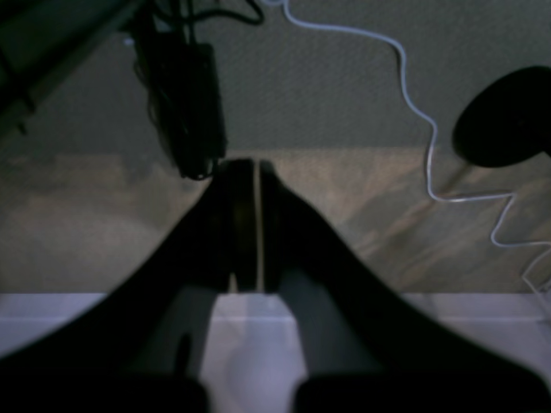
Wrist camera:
farther from lens, the spot at (322,76) or the spot at (7,221) ... the spot at (7,221)
spatial distance the spot at (363,105) to the spot at (308,109) ... 3.6 inches
sensor-to-spot at (308,109) distance ... 21.2 inches
